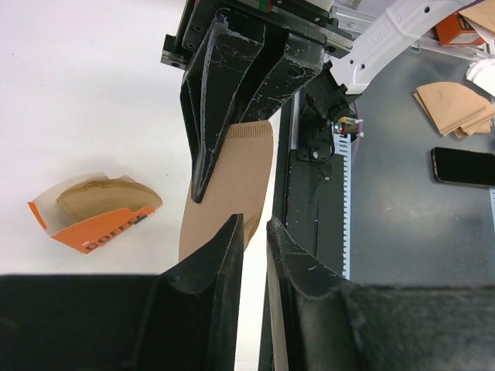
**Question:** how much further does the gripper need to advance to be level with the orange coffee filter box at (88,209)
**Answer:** 165 mm.

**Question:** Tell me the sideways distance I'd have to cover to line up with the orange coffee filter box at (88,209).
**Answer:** Left by 233 mm.

